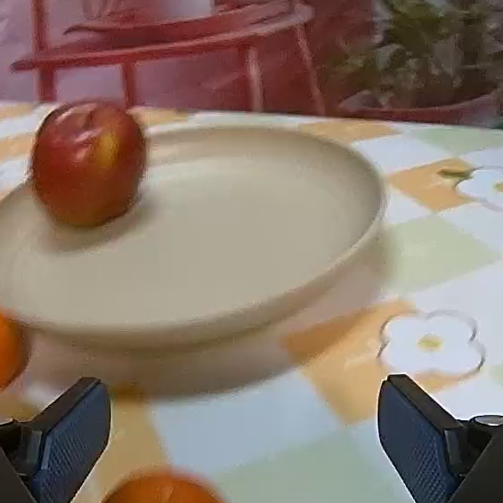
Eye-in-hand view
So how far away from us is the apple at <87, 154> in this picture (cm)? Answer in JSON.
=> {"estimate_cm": 31.7}
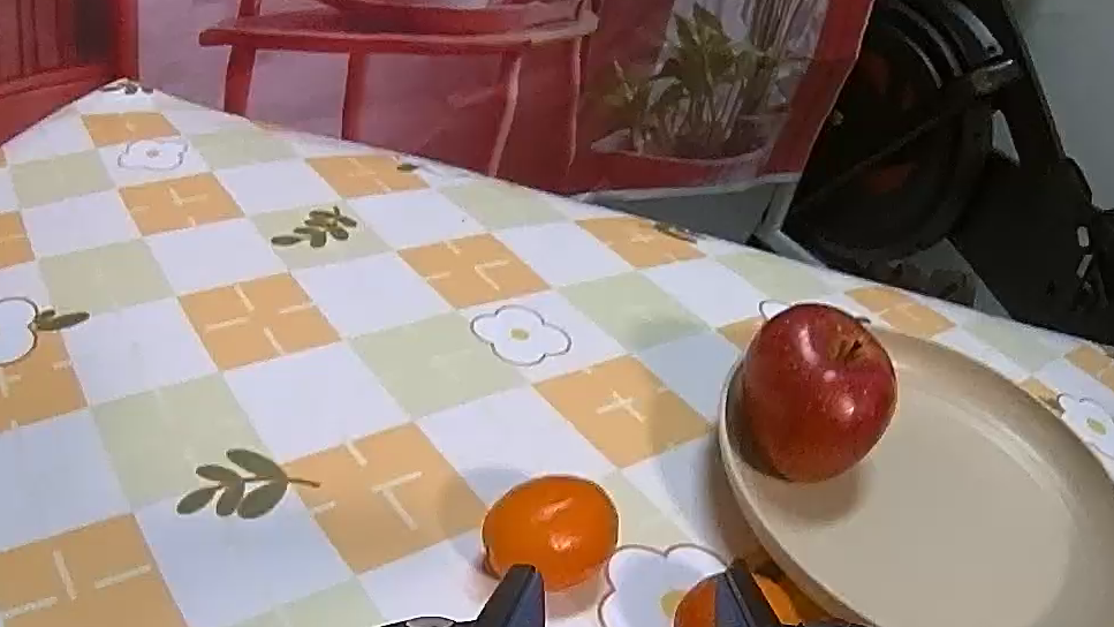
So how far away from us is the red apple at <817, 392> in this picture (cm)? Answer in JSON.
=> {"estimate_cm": 30.6}
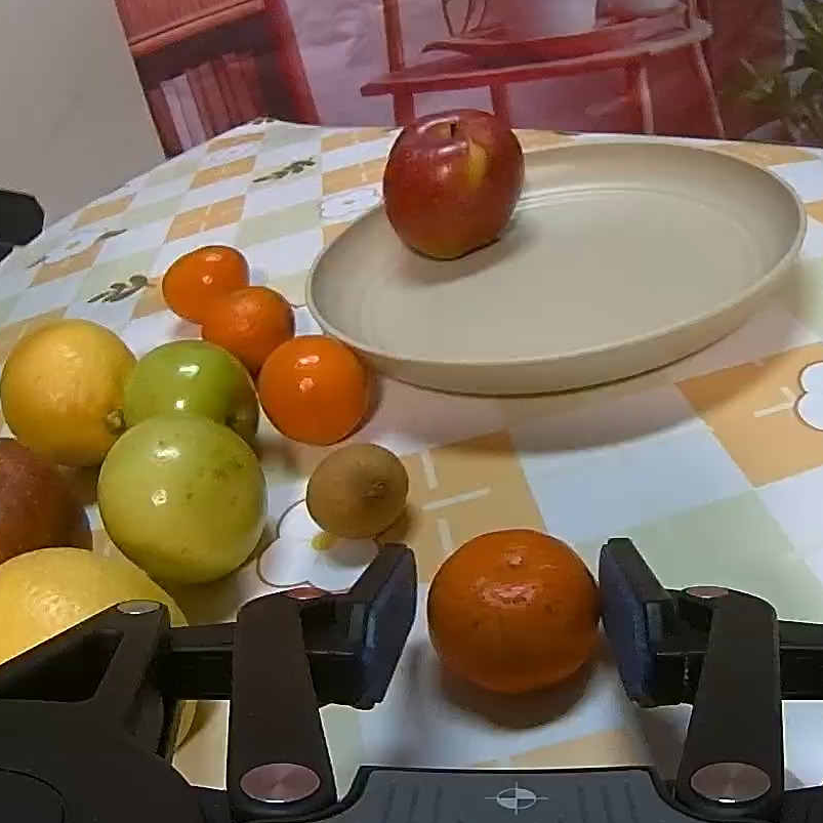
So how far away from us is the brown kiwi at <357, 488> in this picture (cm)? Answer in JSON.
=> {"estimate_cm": 19.7}
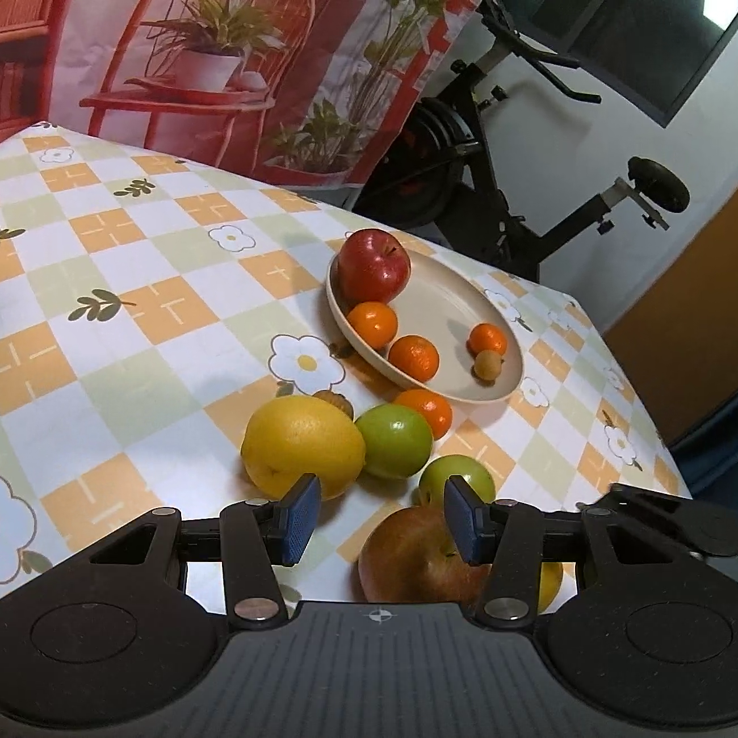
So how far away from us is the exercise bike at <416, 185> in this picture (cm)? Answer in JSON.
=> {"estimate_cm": 132.2}
